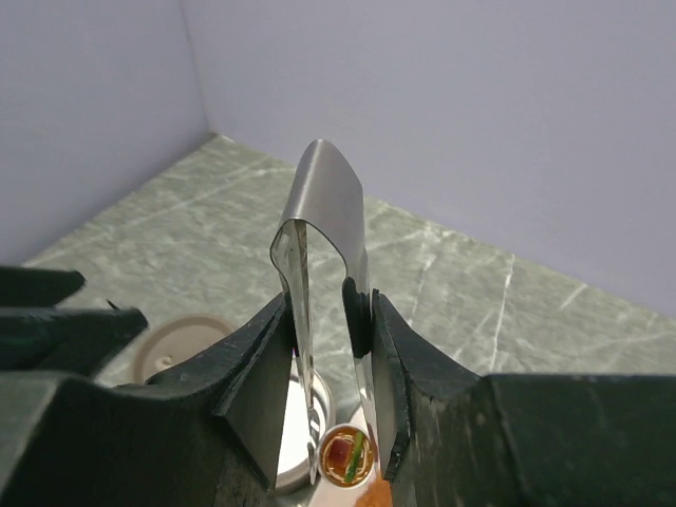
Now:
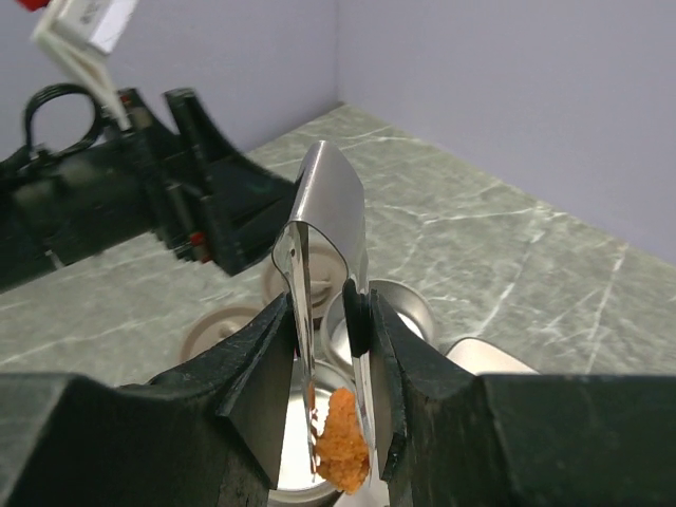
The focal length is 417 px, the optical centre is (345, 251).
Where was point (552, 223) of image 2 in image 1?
[443, 244]
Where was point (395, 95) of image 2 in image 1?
[268, 124]
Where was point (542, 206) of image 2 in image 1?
[431, 227]
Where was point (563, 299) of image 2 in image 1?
[461, 328]
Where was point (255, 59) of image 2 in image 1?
[96, 103]
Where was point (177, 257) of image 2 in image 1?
moved
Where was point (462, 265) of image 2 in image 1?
hidden
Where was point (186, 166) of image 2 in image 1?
moved
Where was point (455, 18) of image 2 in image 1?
[312, 43]
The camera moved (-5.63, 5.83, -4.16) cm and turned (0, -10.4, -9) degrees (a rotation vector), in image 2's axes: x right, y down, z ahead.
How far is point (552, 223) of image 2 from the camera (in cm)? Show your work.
Same point in image 1: (443, 244)
Lens distortion: small
Corrected for the turn = (443, 244) rotated by (0, 10.4, 9) degrees = (527, 266)
Disparity in y = 266 − 223 = 43 px
Pixels from centre = 266 − 251 = 15 px
Depth = (focal length × move down − pixels from centre × move ahead) ÷ disparity = (417 × 5.83 − 15 × (-4.16)) ÷ 43 = (2431.11 − (-62.4)) ÷ 43 = 2493.51 ÷ 43 = 58.0 cm
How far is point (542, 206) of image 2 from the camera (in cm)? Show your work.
Same point in image 1: (431, 227)
Lens distortion: small
Corrected for the turn = (431, 227) rotated by (0, 10.4, 9) degrees = (517, 246)
Disparity in y = 246 − 206 = 40 px
Pixels from centre = 246 − 251 = -5 px
Depth = (focal length × move down − pixels from centre × move ahead) ÷ disparity = (417 × 5.83 − (-5) × (-4.16)) ÷ 40 = (2431.11 − 20.8) ÷ 40 = 2410.31 ÷ 40 = 60.3 cm
